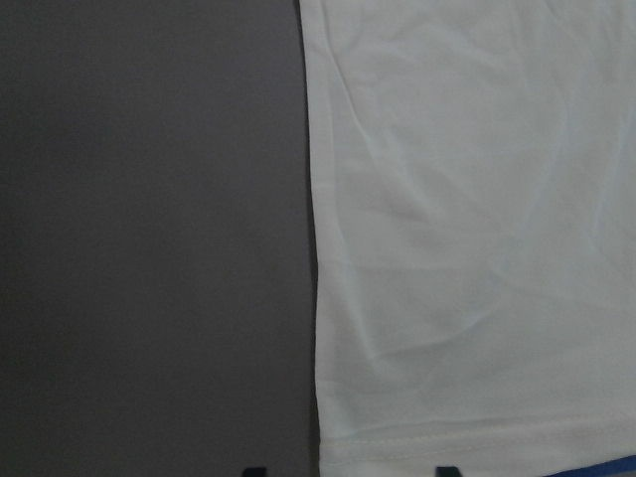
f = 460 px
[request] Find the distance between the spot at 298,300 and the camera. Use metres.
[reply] 0.188
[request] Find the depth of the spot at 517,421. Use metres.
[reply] 0.195
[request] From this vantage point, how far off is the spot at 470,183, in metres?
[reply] 0.202
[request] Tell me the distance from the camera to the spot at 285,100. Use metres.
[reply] 0.194
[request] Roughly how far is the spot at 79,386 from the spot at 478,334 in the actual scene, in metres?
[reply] 0.160
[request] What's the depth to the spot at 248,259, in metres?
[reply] 0.186
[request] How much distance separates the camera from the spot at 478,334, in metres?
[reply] 0.196
